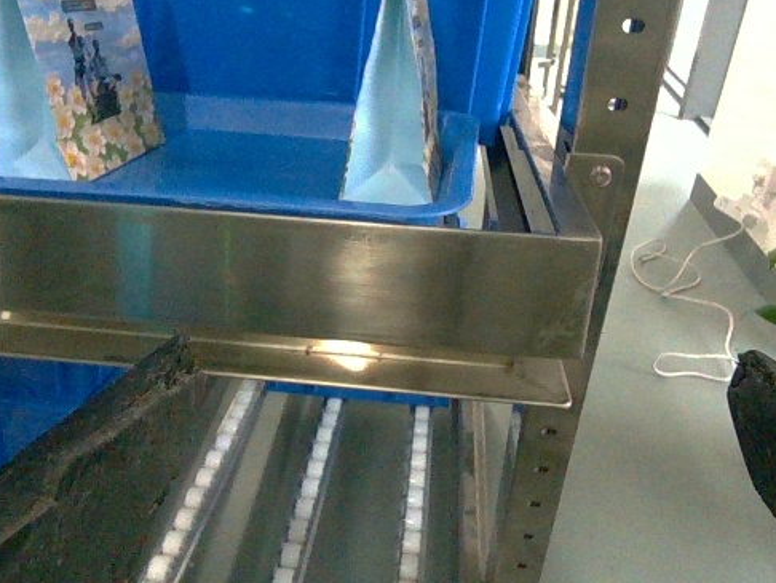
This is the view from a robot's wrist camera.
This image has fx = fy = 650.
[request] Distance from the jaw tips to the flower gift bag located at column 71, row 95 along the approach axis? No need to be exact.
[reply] Looks like 30cm.
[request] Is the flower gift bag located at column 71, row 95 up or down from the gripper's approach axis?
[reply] It's down in the gripper's frame.
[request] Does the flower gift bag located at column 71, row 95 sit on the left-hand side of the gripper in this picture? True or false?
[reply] True.
